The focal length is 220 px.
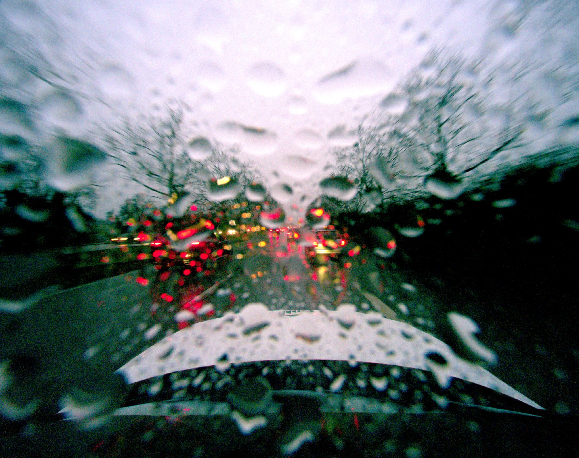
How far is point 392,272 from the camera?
7.26m

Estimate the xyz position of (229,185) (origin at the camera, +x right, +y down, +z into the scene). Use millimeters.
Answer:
(-8730, -5594, 29311)

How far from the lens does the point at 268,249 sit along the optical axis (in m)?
50.7

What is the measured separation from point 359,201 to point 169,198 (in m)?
25.3

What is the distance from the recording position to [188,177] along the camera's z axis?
16.7m

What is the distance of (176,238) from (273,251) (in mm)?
44225

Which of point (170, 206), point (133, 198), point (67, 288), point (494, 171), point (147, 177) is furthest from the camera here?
point (133, 198)

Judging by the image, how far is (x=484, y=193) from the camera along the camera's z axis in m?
11.2

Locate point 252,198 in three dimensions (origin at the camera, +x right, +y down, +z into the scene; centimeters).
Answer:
(-624, -439, 3337)

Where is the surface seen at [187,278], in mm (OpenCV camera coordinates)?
(-3265, 1544, 6683)

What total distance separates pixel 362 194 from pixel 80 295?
24998 mm

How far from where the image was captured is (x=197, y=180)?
17211 mm

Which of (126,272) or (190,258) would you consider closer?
(190,258)

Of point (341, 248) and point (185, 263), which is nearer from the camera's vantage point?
point (185, 263)

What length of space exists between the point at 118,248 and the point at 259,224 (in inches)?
1345

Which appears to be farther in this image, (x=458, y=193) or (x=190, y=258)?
(x=458, y=193)

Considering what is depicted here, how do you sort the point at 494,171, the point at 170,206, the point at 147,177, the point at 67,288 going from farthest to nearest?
1. the point at 170,206
2. the point at 147,177
3. the point at 494,171
4. the point at 67,288

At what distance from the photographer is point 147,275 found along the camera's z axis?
6.78m

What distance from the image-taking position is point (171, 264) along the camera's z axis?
256 inches

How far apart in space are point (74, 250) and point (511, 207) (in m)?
22.8

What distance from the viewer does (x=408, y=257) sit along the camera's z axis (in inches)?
404

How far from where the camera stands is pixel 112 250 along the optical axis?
16107 mm

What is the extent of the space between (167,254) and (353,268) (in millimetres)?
7008
